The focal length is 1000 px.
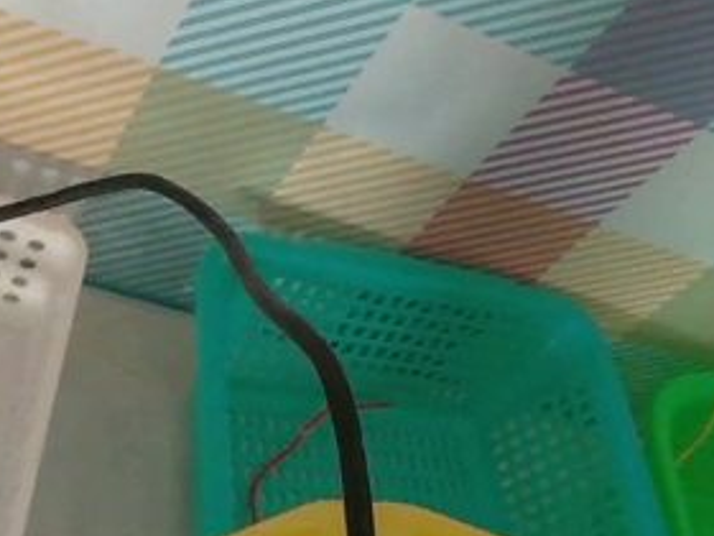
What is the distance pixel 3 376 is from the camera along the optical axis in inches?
20.47

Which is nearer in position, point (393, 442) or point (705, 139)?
point (705, 139)

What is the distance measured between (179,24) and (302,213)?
0.474 ft

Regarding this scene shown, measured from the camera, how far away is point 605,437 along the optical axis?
0.58 meters

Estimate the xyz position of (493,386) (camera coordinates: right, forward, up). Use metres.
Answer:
(0.086, 0.643, -0.074)

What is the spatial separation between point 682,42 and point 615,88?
3.9cm

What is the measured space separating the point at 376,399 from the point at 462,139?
0.622 ft

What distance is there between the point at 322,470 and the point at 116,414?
12.1 centimetres

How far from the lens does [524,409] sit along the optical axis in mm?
633

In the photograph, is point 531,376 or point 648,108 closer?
point 648,108

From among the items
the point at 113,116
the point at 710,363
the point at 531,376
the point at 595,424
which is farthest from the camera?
the point at 710,363

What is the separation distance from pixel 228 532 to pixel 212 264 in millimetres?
132

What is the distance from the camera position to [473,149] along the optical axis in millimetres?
518

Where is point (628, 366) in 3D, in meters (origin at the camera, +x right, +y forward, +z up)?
(0.184, 0.688, -0.066)

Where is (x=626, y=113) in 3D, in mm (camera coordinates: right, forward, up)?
(136, 500, 78)

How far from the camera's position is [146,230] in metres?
0.56

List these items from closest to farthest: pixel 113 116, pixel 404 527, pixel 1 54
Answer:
pixel 404 527 < pixel 1 54 < pixel 113 116

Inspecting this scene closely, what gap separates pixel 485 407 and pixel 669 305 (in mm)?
133

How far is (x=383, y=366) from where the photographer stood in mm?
618

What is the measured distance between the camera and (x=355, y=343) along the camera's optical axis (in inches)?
23.41

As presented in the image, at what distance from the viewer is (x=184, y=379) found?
0.58 metres

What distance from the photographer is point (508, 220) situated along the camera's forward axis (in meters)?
0.57
